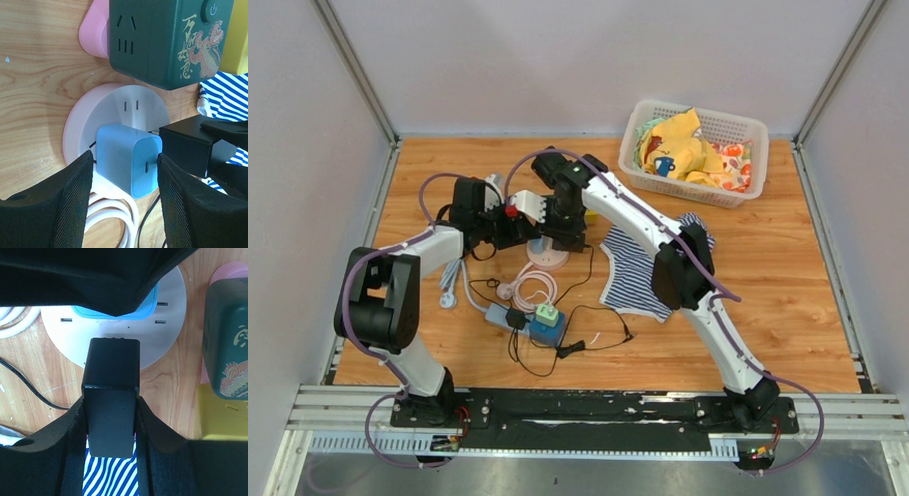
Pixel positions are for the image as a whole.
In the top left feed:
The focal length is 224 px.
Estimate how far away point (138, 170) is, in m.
0.14
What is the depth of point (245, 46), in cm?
16.4
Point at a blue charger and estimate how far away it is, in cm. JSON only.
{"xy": [126, 157], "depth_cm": 14.2}
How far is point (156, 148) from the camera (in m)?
0.15
